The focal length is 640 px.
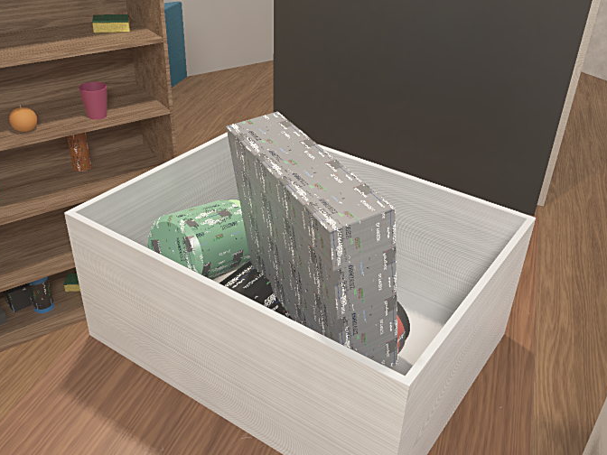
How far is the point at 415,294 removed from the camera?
824 millimetres

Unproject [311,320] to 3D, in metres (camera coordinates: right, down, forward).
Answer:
(0.007, 0.089, 0.602)

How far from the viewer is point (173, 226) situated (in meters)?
0.70

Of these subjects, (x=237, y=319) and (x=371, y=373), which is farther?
(x=237, y=319)

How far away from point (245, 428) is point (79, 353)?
22.2 cm

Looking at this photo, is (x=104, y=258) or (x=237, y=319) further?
(x=104, y=258)

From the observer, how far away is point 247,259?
29.96 inches

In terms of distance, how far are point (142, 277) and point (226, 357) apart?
11.6cm

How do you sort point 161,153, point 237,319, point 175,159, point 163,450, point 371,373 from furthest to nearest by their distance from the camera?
1. point 161,153
2. point 175,159
3. point 163,450
4. point 237,319
5. point 371,373

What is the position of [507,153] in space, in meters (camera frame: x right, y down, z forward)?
(0.379, -0.139, 1.170)

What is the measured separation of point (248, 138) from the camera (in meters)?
0.62

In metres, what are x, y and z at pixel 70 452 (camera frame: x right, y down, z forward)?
(-0.225, 0.218, 0.620)

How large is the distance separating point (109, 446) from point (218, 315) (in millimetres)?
180

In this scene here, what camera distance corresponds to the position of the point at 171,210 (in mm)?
790

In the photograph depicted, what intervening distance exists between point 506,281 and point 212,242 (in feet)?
1.05

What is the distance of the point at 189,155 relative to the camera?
782 millimetres

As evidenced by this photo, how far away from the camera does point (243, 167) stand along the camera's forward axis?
643 mm

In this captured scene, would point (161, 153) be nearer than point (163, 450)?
No

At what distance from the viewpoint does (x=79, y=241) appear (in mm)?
672

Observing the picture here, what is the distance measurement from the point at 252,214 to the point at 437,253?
9.65 inches

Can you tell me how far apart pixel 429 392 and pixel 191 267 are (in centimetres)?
29.3

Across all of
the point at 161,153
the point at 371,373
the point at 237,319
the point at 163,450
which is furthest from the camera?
the point at 161,153

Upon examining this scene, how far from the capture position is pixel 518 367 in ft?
2.39
